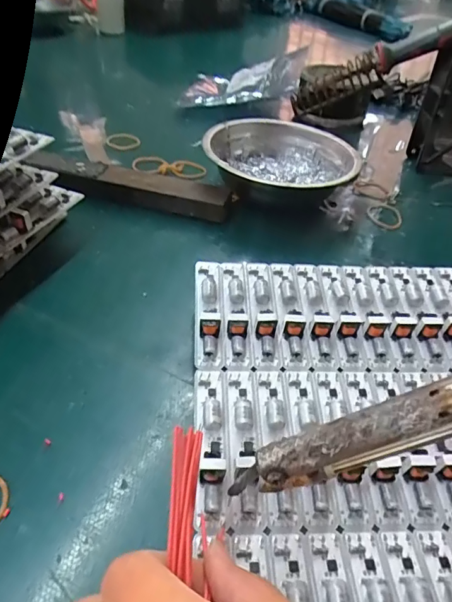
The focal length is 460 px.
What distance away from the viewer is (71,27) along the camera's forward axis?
2.803ft

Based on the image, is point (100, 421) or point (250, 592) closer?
point (250, 592)

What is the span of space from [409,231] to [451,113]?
0.513ft

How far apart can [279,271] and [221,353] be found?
2.77 inches

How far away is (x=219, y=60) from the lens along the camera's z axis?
3.498ft

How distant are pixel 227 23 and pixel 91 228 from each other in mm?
952

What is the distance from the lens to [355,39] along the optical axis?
3.438 feet

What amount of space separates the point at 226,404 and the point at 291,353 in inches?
1.73

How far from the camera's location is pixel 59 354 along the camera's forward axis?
0.248m

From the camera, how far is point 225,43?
1047 mm

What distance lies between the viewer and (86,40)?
849 mm

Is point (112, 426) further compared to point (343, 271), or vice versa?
point (343, 271)

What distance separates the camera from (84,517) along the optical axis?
18.5cm

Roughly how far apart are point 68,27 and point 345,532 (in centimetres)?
95.5

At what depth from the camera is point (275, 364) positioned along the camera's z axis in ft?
0.775

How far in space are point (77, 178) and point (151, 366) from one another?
199 millimetres

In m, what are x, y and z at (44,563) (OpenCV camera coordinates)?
(-0.068, 0.099, 0.172)

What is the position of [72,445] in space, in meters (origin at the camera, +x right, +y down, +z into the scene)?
(-0.070, 0.066, 0.209)

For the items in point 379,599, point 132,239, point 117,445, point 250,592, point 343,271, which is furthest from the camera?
point 132,239

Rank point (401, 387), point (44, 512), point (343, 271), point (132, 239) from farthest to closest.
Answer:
point (132, 239) → point (343, 271) → point (401, 387) → point (44, 512)

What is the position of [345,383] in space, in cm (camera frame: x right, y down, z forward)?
(6.0, 4.2, 23.1)

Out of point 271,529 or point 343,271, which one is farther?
point 343,271

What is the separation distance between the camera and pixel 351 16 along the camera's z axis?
110.8 centimetres
